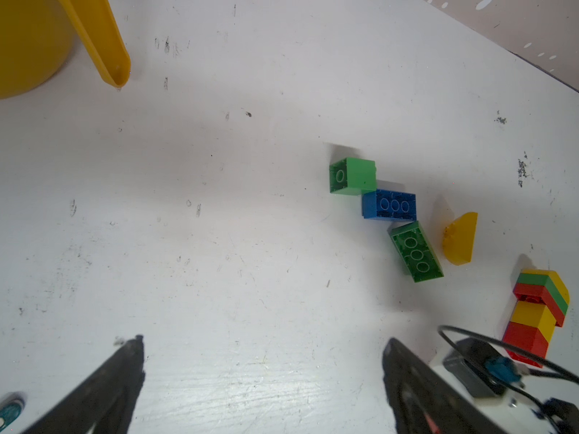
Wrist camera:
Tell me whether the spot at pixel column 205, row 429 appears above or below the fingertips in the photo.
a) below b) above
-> a
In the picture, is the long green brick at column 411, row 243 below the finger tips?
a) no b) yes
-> a
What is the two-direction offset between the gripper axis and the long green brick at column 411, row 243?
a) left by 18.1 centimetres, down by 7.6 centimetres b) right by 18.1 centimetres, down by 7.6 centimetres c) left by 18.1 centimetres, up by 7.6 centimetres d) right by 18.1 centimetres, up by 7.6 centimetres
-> b
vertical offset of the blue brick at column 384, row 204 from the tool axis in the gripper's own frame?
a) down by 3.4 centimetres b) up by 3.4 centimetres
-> a
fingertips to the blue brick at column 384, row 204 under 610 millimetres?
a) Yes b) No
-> a
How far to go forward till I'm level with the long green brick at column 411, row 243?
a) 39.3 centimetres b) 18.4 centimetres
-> b
